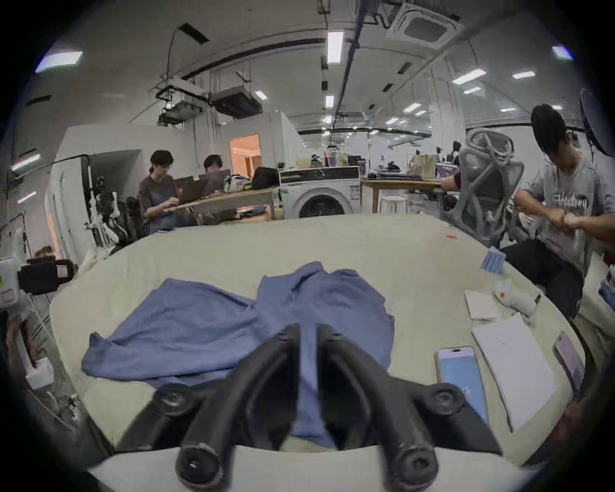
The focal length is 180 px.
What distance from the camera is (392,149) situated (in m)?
6.553

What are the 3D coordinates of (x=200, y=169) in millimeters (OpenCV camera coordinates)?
(-3544, -2546, 5050)

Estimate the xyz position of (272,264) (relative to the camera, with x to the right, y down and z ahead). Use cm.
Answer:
(-10.3, 5.4, 53.1)

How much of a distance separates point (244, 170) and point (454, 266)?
657.5 centimetres

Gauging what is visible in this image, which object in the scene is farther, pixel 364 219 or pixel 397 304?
pixel 364 219

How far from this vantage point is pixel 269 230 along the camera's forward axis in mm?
875

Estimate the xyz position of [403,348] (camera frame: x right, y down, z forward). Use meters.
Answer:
(0.149, 0.158, 0.228)

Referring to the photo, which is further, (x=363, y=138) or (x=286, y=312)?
(x=363, y=138)

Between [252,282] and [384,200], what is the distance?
2143 mm

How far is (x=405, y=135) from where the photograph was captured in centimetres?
610.6

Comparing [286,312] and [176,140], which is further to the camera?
[176,140]

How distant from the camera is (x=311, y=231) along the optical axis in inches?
31.09

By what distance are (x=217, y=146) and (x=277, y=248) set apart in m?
6.486

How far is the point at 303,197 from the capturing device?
1.307m

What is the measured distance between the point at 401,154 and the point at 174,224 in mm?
8167

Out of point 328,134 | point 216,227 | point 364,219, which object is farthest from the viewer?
point 328,134

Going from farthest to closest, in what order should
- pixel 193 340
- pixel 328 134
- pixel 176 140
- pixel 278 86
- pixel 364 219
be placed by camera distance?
pixel 328 134 > pixel 278 86 > pixel 176 140 > pixel 364 219 > pixel 193 340

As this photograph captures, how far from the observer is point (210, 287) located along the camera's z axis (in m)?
0.404

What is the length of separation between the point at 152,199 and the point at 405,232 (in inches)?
80.26

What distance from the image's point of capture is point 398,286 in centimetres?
37.2

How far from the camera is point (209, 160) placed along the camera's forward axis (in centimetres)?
168.6

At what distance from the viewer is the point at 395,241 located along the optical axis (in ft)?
1.977

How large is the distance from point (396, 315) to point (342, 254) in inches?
11.20
